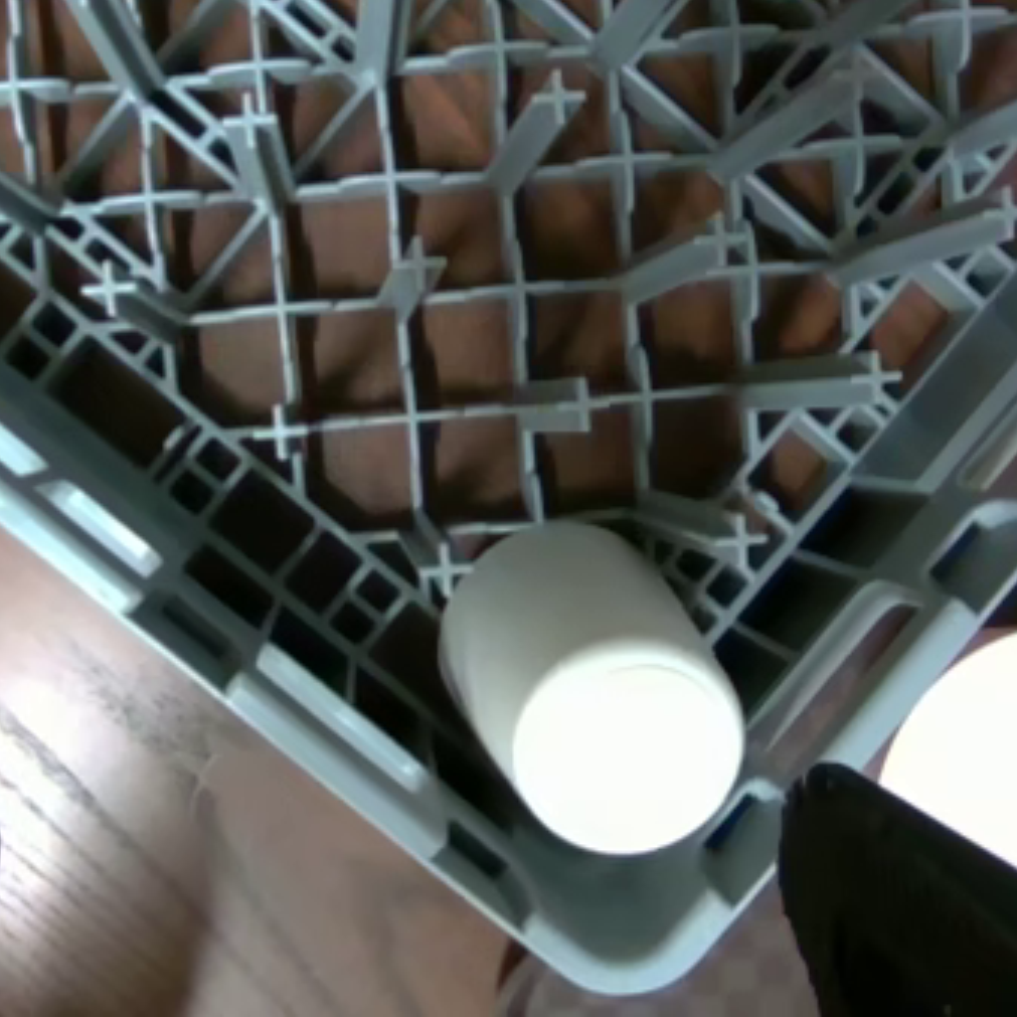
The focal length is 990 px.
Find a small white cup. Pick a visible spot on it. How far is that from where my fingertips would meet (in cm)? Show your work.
Where the fingertips would meet: pixel (365, 822), depth ≈ 9.5 cm
Small white cup: pixel (596, 722), depth ≈ 23.3 cm
Forward = object depth - fingertip depth = 23.3 - 9.5 = 13.8 cm
Right of the fingertips ≈ 5.3 cm
Down from the fingertips ≈ 2.5 cm
Distance = sqrt(forward^2 + right^2 + down^2) = sqrt(13.8^2 + 5.3^2 + 2.5^2) = 15.0 cm
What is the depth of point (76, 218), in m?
0.31
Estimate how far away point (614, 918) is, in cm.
25.4
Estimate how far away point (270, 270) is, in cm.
31.9
